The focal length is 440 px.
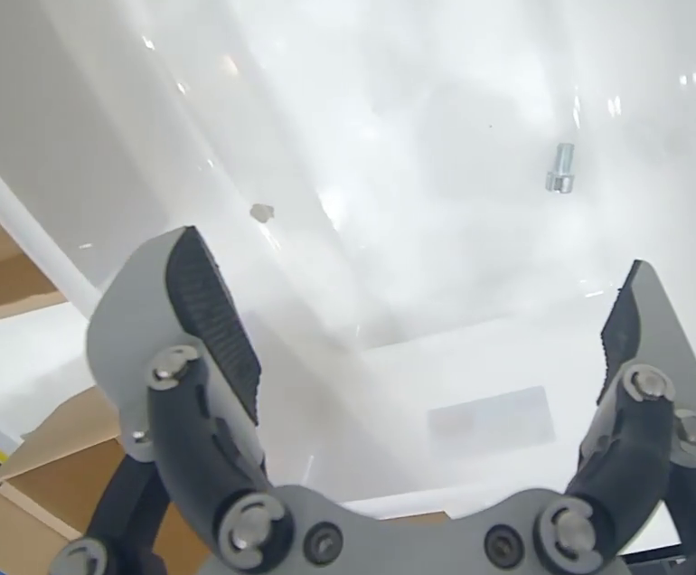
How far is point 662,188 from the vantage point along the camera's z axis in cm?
18.6

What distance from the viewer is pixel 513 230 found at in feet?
0.702

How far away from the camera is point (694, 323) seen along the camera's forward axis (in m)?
0.229

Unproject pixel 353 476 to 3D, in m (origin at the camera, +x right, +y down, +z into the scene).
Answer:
(0.003, 0.089, 0.213)

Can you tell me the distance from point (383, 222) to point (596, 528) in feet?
0.586

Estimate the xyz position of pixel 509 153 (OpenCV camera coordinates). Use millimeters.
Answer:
(75, -63, 191)

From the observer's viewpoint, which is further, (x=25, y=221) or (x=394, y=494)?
(x=394, y=494)

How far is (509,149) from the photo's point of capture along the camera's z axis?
190mm

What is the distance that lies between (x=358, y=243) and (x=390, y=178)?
0.042m

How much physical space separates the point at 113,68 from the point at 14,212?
83 mm

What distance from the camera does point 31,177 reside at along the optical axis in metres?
0.149

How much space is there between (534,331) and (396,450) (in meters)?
0.097

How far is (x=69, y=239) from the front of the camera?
0.518 ft

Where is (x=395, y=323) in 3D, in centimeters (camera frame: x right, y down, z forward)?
(2.9, 2.1, 26.2)

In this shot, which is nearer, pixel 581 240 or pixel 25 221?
pixel 25 221

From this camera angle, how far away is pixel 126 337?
0.317 ft

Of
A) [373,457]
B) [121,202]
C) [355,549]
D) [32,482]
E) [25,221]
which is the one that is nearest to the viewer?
[355,549]

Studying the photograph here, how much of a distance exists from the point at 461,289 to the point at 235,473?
18.5 cm

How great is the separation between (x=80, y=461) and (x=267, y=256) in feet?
0.834

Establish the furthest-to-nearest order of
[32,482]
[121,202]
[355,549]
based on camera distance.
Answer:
[32,482] → [121,202] → [355,549]

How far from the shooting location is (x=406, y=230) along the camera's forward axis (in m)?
0.226

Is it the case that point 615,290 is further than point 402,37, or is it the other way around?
point 615,290

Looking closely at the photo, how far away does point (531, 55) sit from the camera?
0.541 ft
